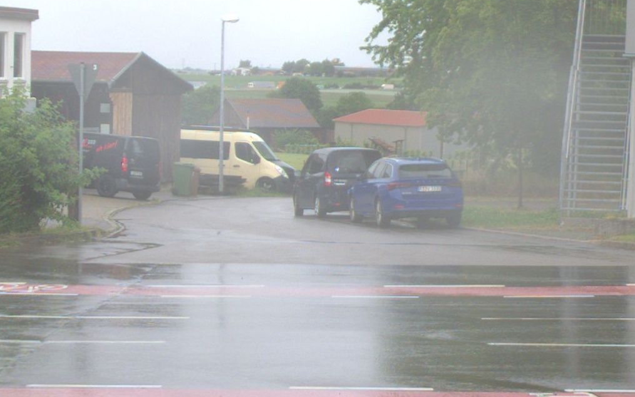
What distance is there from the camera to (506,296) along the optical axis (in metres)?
25.4

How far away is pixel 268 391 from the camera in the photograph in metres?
15.9

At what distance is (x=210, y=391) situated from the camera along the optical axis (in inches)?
621

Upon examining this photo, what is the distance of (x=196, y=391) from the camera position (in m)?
15.8

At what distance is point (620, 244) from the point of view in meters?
37.5

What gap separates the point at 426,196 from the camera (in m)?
44.7

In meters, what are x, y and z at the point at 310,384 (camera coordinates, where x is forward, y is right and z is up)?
(16.16, -0.05, -1.39)

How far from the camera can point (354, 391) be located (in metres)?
15.9

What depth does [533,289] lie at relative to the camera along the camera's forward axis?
26.3m

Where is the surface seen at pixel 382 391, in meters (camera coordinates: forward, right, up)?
(15.92, 0.49, -1.42)

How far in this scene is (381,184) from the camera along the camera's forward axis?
46968 mm
